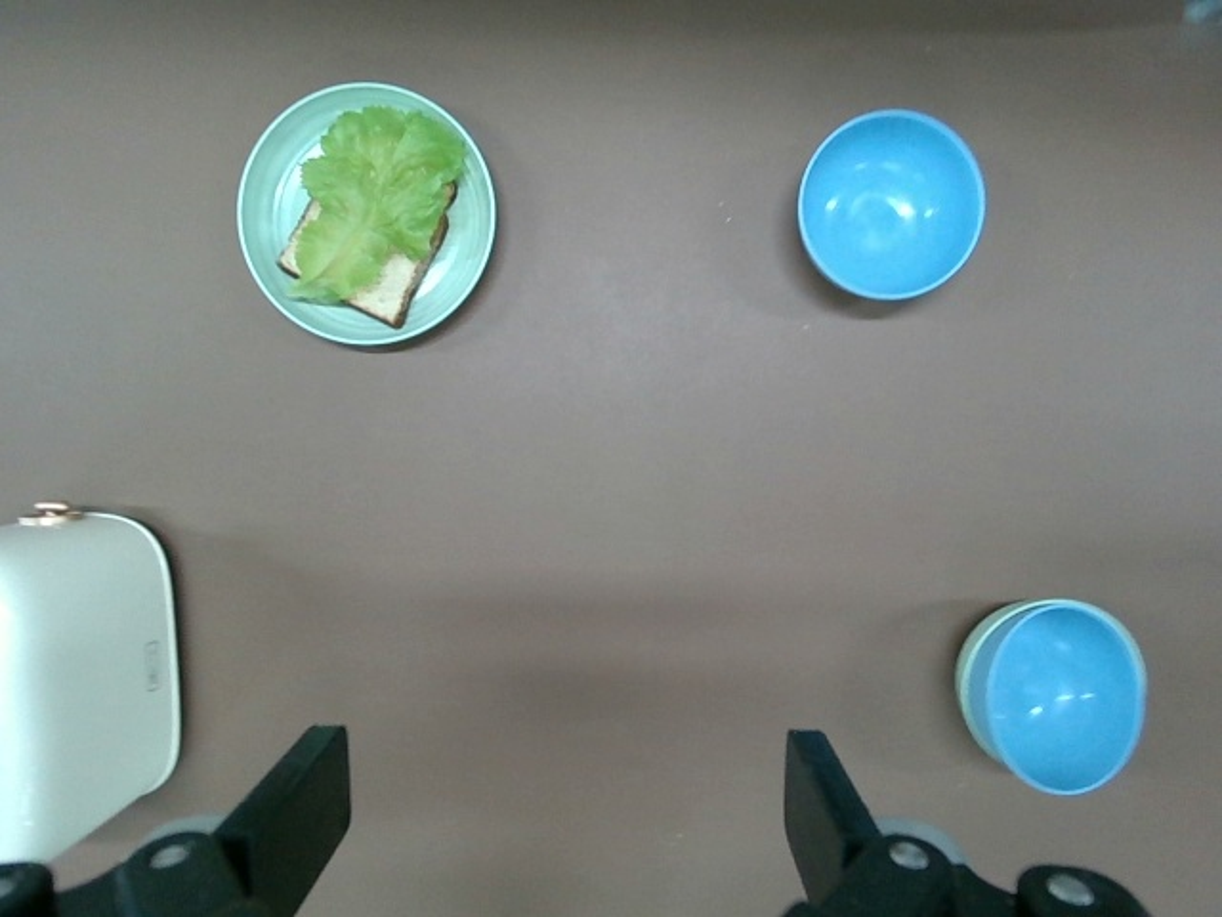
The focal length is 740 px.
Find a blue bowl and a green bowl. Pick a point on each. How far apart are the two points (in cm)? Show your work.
Blue bowl: pixel (892, 186), depth: about 57.7 cm
Green bowl: pixel (273, 199), depth: about 58.8 cm
Gap across the image: about 49.1 cm
Depth gap = 58.8 - 57.7 = 1.1 cm
Distance = sqrt(gap across the image^2 + depth gap^2) = sqrt(49.1^2 + 1.1^2) = 49.1 cm
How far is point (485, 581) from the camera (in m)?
0.61
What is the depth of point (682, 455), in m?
0.60
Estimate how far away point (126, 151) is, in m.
0.60
